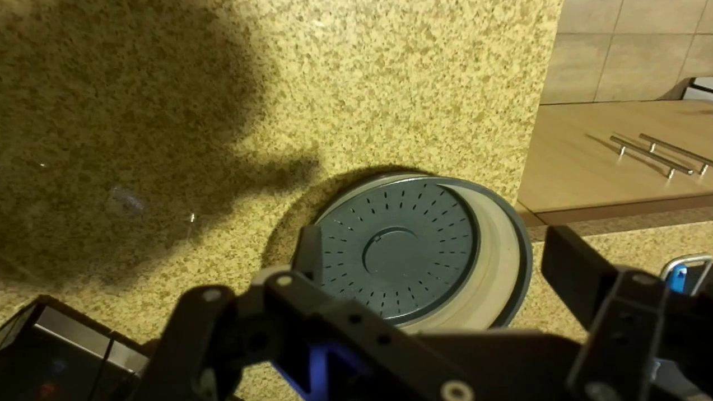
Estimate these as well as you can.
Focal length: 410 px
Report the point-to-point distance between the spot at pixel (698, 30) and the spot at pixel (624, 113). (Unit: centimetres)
49.5cm
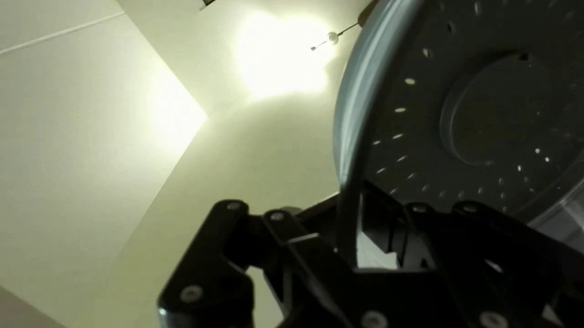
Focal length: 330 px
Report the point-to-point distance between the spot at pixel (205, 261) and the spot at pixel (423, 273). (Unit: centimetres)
6.1cm
